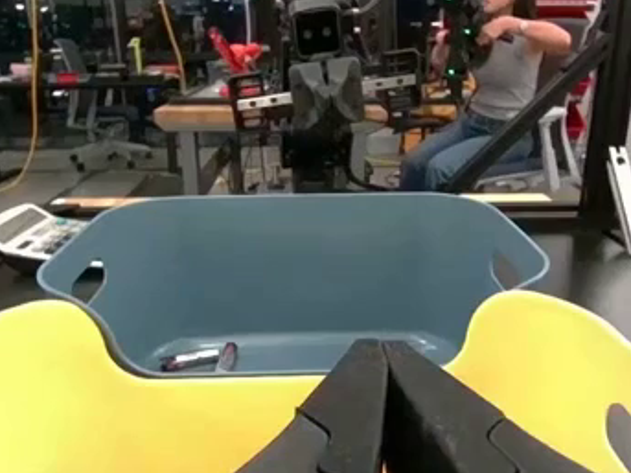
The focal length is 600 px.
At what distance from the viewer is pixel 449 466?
0.207 feet

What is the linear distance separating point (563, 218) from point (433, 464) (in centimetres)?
84.8

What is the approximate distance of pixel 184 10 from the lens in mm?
3845

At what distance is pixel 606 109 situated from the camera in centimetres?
78.8

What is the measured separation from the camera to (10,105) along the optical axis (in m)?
4.20

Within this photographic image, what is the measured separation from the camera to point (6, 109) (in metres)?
4.21

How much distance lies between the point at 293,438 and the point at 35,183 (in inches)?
156.78

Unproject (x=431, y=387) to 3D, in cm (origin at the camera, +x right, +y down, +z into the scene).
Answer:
(1.6, 2.1, 8.2)

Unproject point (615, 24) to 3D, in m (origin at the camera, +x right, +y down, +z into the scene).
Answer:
(0.380, -0.268, 0.757)

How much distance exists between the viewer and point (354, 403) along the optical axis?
0.253ft

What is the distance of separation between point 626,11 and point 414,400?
0.83m

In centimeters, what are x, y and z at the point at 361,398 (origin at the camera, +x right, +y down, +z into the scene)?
(0.6, 2.2, 7.9)

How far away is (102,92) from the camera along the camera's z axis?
417.2 centimetres

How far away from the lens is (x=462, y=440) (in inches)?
2.61

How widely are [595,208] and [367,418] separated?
0.85 m

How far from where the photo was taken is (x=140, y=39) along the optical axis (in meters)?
3.99

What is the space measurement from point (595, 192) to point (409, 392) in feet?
2.75
